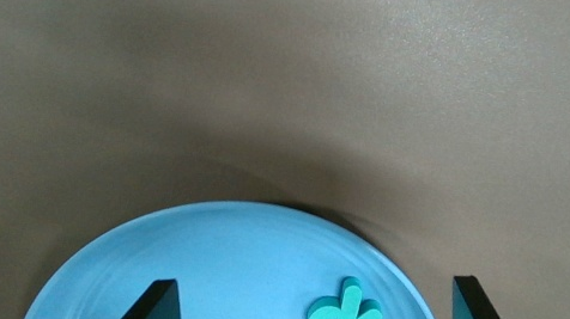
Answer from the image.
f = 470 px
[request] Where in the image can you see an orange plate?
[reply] I can't find the orange plate in this picture.
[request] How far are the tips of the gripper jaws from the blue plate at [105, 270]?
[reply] Roughly 108 millimeters.
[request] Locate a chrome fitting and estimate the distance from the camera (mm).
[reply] No chrome fitting in view, so I can't say.
